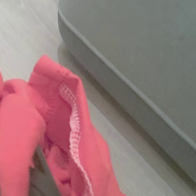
quick check: the surface at (131, 114) or the surface at (148, 44) closer to cam?
Answer: the surface at (148, 44)
Which is the more distant of the surface at (0, 43) and the surface at (166, 54)?
Answer: the surface at (0, 43)
Compared with the surface at (46, 12), is the surface at (167, 135) farther from the camera? Reply YES or NO.
Answer: NO
Say how far the surface at (22, 56) is from the surface at (167, 135). (in centimetres)
Answer: 35.6 centimeters
What depth does the camera see the surface at (22, 56) at (centimetres)?
Answer: 62.4 centimeters
How far is the surface at (131, 114) to the surface at (166, 54) (centimetres)?
Answer: 16.3 centimeters
